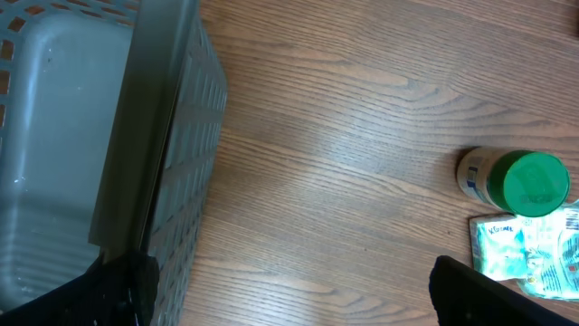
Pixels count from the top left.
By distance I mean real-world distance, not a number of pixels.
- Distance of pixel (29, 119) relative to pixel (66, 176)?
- 3 inches
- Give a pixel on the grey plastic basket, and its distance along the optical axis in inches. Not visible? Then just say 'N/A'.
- (54, 136), 14 inches
